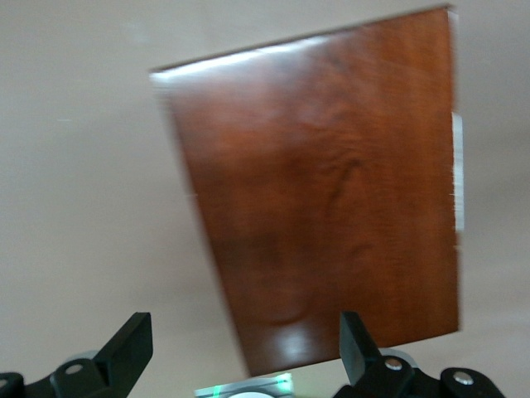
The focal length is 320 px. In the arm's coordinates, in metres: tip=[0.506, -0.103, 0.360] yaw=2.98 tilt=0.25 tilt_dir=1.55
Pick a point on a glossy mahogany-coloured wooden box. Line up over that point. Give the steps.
Glossy mahogany-coloured wooden box: at (315, 138)
Going straight down, the gripper lands at: (250, 214)
Offset right in the image ~ 0.061 m
Offset up in the image ~ 0.071 m
Image right, in the arm's axes = (cos(yaw), sin(yaw)) = (cos(2.98), sin(2.98)) = (-0.987, 0.161)
Image up, in the arm's axes = (-sin(yaw), cos(yaw)) = (-0.161, -0.987)
Move = offset right * image right + offset up * image up = 0.061 * (-0.987, 0.161) + 0.071 * (-0.161, -0.987) = (-0.072, -0.060) m
Goal = tip + move = (0.506, -0.103) + (-0.072, -0.060) = (0.434, -0.163) m
Distance to move = sqrt((-0.072)**2 + (-0.060)**2) = 0.094 m
Lined up before moving (within 0.02 m)? 0.094 >= 0.02, so no
